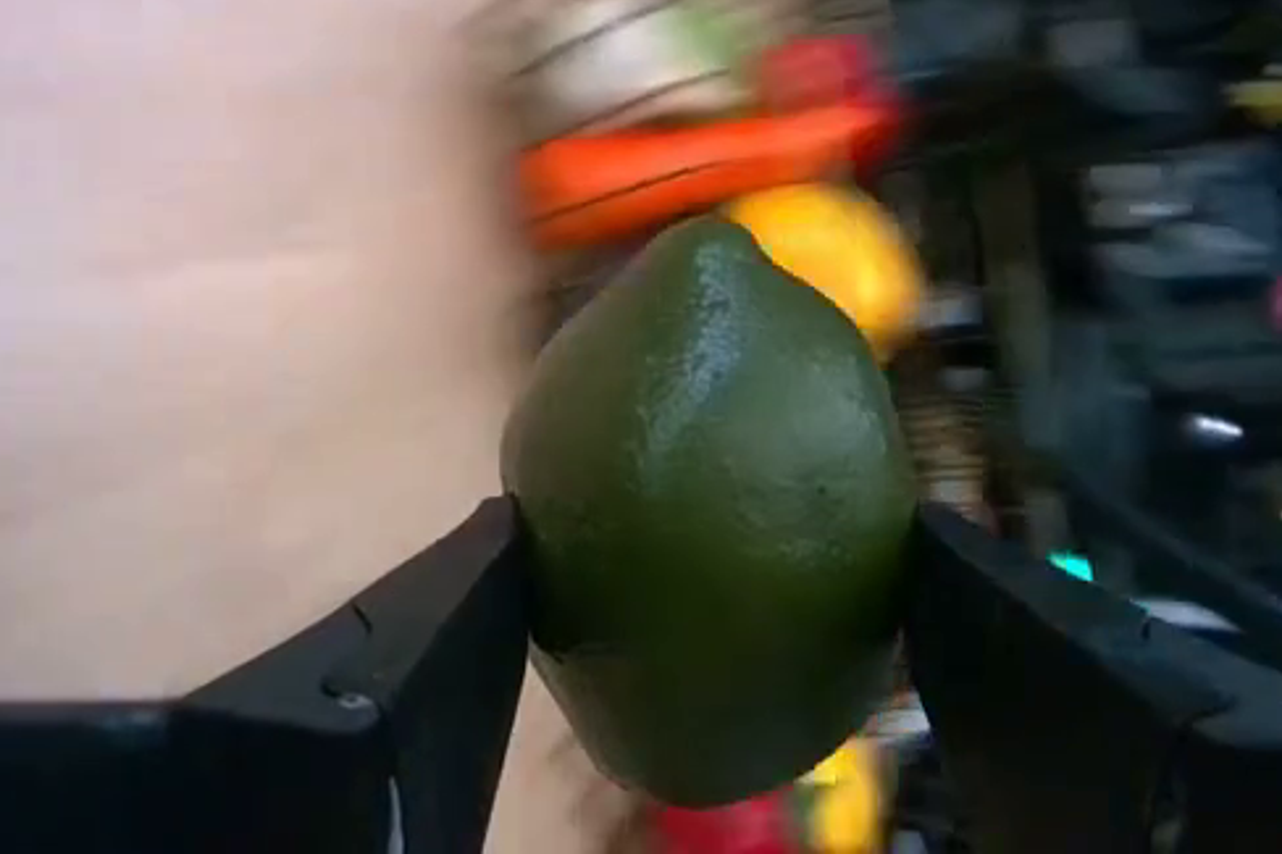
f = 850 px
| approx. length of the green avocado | 0.065 meters |
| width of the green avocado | 0.043 meters |
